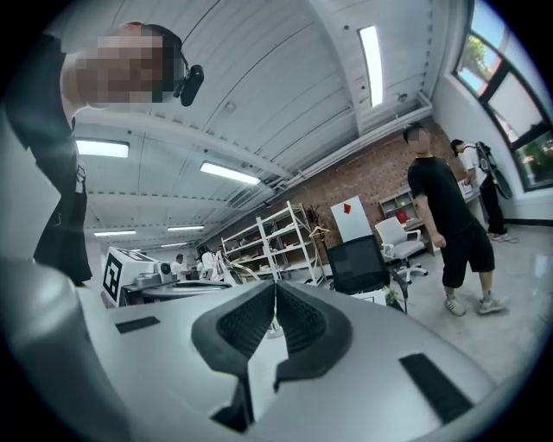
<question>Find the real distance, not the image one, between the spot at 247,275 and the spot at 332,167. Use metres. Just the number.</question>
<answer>3.8</answer>
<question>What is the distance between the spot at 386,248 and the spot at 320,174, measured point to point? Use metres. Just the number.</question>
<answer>2.1</answer>
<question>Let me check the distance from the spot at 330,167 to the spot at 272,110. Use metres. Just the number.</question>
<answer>1.9</answer>
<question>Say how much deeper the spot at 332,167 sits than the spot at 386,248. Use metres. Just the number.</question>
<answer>1.2</answer>
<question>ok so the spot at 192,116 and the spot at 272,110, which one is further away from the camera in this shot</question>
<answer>spot at 272,110</answer>
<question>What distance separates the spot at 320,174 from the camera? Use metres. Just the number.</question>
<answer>3.0</answer>
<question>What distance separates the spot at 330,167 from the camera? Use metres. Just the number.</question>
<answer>2.8</answer>
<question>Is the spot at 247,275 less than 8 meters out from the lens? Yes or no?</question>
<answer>Yes.</answer>
